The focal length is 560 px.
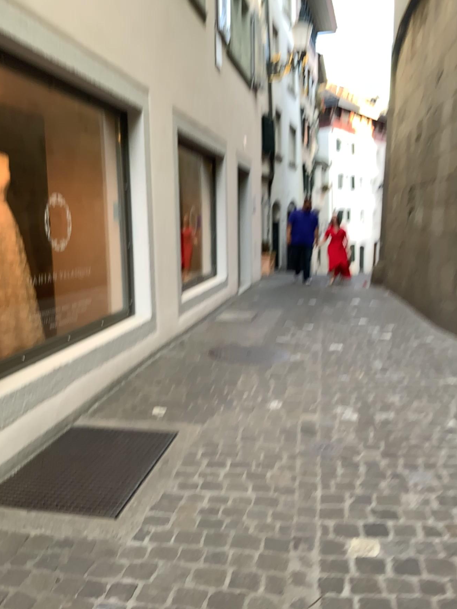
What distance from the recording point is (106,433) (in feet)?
10.6

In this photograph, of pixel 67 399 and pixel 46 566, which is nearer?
pixel 46 566

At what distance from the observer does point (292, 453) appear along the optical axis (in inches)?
114

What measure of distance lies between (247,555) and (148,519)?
19.0 inches

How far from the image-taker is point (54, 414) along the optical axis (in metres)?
3.14

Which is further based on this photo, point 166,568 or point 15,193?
point 15,193

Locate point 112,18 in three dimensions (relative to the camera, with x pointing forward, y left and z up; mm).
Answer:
(3864, 802, 1968)

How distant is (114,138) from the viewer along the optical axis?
4561mm

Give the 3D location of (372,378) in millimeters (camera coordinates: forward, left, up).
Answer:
(4089, -1057, -542)

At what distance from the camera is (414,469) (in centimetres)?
265

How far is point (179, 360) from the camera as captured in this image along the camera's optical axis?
472cm

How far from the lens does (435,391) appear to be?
3779 millimetres

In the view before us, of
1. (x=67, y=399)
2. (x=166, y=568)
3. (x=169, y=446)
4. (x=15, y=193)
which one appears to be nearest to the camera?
(x=166, y=568)

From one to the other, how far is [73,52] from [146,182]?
141 cm

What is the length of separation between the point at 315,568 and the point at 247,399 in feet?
6.19

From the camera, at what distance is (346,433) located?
10.4 ft

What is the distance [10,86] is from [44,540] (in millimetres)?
2363

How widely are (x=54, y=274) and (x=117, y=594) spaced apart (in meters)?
2.14

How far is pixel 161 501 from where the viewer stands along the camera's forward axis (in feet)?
8.05

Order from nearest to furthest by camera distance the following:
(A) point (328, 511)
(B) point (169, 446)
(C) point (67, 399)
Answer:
(A) point (328, 511), (B) point (169, 446), (C) point (67, 399)

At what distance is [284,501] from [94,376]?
1726 mm

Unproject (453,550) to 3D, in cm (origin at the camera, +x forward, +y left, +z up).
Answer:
(201, -81, -89)

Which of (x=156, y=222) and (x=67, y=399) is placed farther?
(x=156, y=222)
